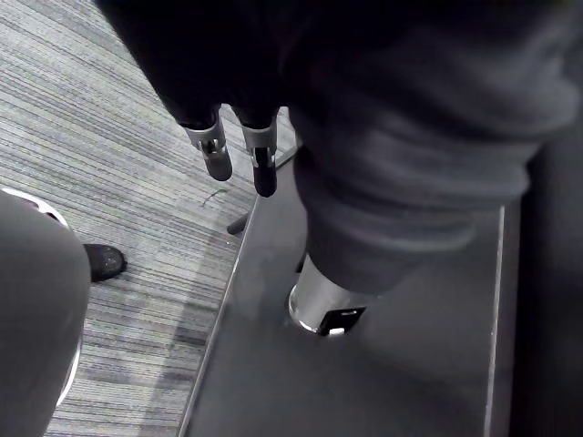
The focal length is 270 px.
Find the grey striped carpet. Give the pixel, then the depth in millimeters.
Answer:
[109, 137], 551 millimeters

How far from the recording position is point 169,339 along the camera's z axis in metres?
0.57

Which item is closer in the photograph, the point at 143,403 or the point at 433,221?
the point at 433,221

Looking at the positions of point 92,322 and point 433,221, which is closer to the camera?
point 433,221

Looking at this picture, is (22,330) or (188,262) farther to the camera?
(188,262)

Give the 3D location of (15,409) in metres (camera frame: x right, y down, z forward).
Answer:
(-0.122, 0.078, 0.117)

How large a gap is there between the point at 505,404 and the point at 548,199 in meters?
0.08

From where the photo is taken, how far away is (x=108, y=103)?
1.825 feet

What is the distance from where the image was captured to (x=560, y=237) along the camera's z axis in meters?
0.11

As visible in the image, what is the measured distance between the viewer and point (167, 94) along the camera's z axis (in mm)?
85

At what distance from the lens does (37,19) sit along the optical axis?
20.16 inches

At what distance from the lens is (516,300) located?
0.374 ft

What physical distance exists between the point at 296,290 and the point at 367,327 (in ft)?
0.26

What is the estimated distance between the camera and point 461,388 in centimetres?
12.2

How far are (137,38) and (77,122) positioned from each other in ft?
2.04

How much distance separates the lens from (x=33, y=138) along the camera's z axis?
19.42 inches

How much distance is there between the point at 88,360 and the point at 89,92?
507 mm

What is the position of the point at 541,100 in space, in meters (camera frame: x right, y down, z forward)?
(0.043, -0.023, 0.048)
